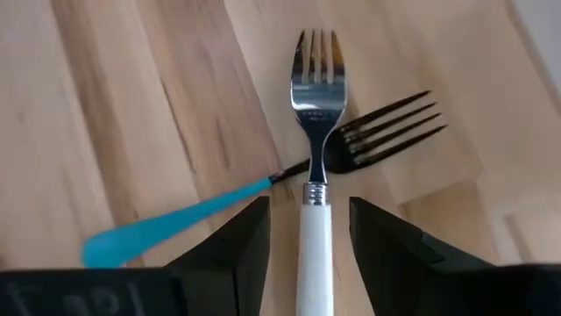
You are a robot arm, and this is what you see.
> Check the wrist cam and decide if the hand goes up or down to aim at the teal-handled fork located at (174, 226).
Down, in the image.
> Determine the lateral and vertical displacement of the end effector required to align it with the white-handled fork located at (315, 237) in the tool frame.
0.3 cm right and 2.1 cm down to line up with the white-handled fork located at (315, 237).
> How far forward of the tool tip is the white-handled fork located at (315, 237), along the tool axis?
Roughly 1.0 cm ahead of the tips.
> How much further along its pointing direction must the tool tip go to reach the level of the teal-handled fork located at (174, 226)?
Approx. 2.0 cm.
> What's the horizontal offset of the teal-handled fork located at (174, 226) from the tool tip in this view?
Just about 6.3 cm left.
